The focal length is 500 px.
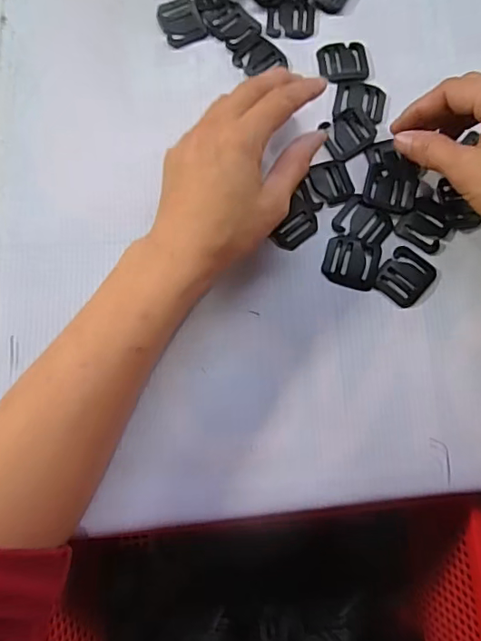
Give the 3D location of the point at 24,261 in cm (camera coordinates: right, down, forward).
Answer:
(-14.3, -3.9, 33.5)

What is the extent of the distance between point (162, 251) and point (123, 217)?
0.291 ft

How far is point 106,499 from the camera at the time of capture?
0.972 feet

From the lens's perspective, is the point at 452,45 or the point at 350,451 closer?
the point at 350,451

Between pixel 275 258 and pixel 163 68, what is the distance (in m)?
0.167

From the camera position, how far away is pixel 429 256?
33.0 centimetres

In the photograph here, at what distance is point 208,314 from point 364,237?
0.114 m

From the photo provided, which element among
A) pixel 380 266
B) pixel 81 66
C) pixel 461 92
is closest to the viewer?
pixel 461 92

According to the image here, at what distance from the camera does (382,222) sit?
0.335 m

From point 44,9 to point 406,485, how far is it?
0.421m

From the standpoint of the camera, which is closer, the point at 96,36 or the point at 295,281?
the point at 295,281

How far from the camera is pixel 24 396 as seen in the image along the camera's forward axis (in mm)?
249

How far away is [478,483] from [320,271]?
0.522ft

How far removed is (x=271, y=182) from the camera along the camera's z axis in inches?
11.45

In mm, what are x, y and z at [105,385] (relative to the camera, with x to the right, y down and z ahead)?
(-69, 33, 257)

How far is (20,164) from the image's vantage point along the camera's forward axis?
35.2 centimetres

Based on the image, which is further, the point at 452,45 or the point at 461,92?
the point at 452,45

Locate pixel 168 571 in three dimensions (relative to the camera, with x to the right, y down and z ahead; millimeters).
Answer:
(-57, 197, 397)

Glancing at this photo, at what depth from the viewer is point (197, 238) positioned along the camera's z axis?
10.77 inches

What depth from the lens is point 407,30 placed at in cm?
37.1

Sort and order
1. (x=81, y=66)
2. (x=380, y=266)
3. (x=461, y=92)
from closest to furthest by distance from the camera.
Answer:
(x=461, y=92), (x=380, y=266), (x=81, y=66)

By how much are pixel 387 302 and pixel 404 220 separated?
0.189 ft

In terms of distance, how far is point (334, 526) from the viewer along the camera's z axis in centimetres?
40.1
